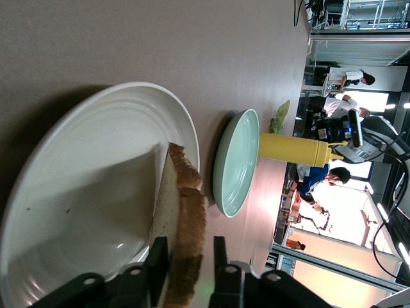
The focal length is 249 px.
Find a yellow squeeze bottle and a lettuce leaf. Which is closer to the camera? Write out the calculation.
Yellow squeeze bottle: pixel (291, 148), depth ≈ 59.9 cm
Lettuce leaf: pixel (280, 117), depth ≈ 77.5 cm
Compare the depths: 59.9 < 77.5
Answer: yellow squeeze bottle
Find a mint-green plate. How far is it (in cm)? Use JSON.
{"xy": [234, 163], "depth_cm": 48.9}
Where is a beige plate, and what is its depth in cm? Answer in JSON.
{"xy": [76, 186], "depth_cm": 16.8}
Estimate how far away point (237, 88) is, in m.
0.442
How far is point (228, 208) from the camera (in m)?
0.479
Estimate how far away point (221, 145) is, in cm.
38.8
